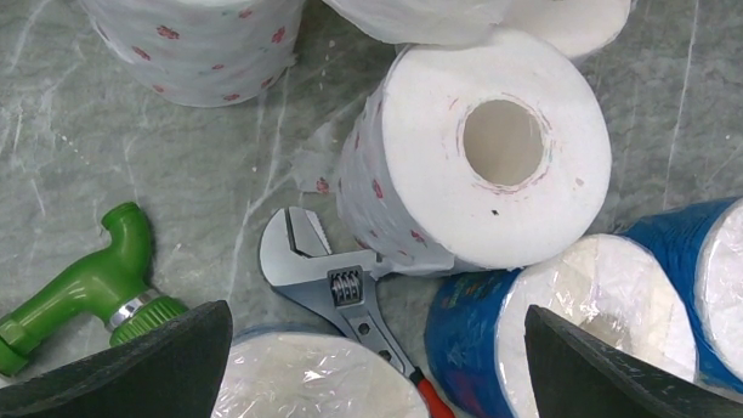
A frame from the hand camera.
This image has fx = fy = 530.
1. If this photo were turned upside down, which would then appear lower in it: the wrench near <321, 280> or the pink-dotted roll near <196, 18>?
The pink-dotted roll.
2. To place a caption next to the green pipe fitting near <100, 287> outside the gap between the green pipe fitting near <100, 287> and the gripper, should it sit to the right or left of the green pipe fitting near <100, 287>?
Left.
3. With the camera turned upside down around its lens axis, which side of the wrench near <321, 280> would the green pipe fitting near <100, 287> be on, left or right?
Right.
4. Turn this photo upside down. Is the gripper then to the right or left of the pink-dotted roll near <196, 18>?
Left.
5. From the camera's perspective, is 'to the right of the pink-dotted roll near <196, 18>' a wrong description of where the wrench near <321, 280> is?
No.
